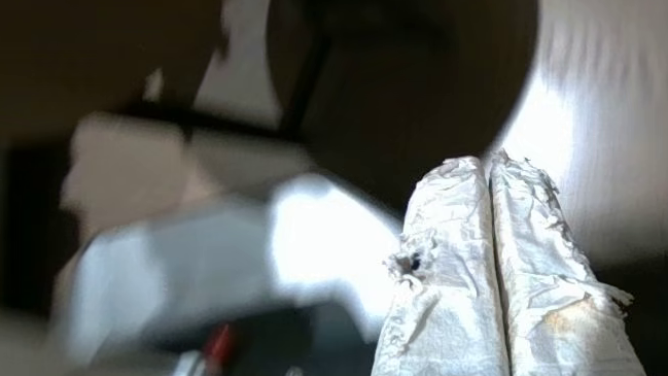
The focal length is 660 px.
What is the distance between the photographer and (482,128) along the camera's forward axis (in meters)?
0.77

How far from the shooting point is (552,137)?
0.74 metres

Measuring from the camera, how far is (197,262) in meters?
0.60

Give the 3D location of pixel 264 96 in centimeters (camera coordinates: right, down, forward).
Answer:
(-8.6, -11.7, 88.8)

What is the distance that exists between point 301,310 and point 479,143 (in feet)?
1.11

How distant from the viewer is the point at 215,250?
1.956 ft

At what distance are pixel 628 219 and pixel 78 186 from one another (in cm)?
77.1

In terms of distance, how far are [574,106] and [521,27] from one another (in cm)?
11.0

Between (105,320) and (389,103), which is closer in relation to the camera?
(105,320)

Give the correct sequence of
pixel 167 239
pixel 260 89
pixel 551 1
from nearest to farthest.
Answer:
pixel 167 239 → pixel 551 1 → pixel 260 89

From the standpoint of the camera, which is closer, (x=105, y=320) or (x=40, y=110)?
(x=40, y=110)

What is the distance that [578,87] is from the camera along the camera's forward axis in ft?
2.36

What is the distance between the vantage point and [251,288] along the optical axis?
0.58 meters

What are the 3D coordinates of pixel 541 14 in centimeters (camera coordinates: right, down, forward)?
(23.6, -19.6, 73.4)

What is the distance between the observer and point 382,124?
82.4cm

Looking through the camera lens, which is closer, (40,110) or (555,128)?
(40,110)

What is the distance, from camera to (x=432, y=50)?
79.1 cm

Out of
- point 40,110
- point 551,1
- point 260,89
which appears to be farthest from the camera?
point 260,89

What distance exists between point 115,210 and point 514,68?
602mm

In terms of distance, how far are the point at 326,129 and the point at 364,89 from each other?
0.07 meters

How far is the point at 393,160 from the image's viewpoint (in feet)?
2.69

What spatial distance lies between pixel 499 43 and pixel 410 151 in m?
0.17

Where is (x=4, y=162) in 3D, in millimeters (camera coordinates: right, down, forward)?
(-431, -33, 953)
